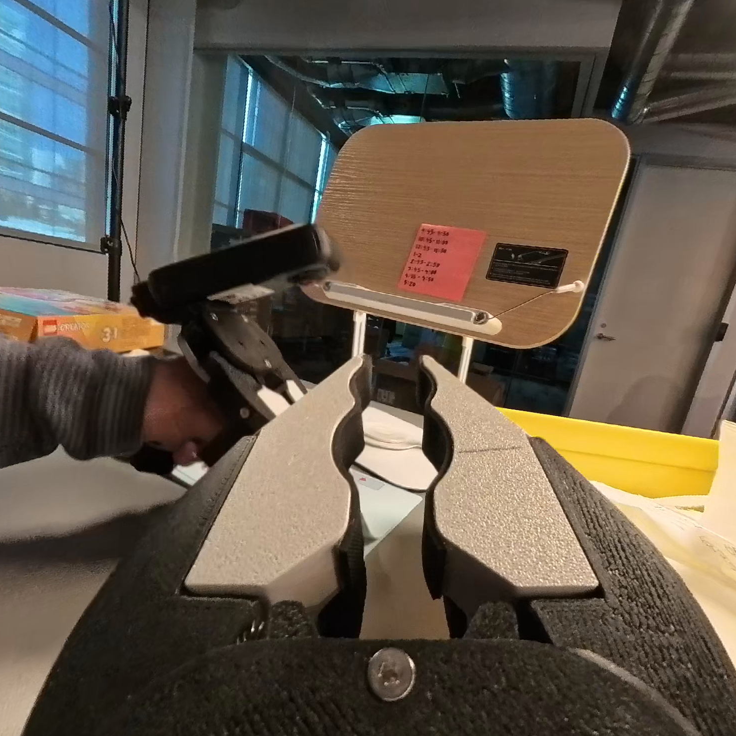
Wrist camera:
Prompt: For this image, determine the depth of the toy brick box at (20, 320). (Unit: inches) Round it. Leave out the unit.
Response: 20

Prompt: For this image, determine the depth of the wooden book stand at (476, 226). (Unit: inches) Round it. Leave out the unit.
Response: 17

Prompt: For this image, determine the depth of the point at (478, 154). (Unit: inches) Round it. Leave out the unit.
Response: 18

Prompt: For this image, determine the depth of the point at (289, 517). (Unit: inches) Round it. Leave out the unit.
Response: 3

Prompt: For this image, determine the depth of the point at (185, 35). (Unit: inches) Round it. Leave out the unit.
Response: 125

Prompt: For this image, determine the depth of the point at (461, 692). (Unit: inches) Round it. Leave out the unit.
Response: 2

